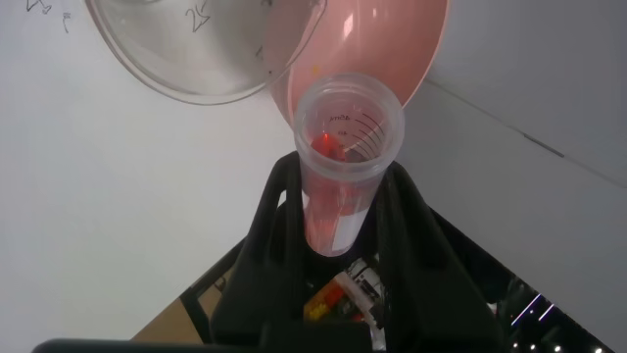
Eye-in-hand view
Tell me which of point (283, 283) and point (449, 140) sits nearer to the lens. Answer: point (283, 283)
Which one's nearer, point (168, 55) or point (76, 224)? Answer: point (168, 55)
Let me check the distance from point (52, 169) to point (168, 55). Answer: around 10.2 centimetres
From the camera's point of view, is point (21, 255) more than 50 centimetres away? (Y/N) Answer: N
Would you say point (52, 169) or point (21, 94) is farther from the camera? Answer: point (52, 169)
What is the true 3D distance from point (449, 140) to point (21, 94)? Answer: around 48.4 centimetres
